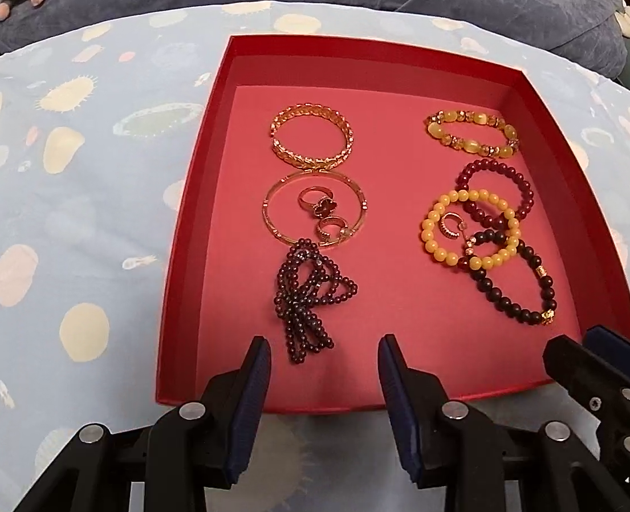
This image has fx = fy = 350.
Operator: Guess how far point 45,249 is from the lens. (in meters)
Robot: 0.181 m
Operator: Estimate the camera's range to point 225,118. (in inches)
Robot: 8.8 in
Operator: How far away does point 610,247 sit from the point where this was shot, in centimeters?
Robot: 15.8 cm
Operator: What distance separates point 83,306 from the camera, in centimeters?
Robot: 16.8 cm
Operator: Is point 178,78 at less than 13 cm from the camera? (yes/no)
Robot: no
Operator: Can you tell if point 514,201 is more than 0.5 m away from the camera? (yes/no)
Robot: no
